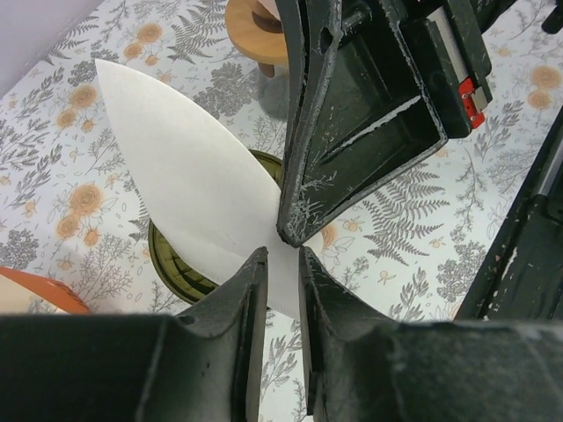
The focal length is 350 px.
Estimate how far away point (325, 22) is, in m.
0.125
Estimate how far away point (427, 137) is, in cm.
14.9
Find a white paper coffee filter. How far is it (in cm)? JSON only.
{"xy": [189, 163], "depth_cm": 14.5}
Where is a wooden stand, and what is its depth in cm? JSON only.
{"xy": [256, 35], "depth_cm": 34.9}
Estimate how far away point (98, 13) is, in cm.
57.3
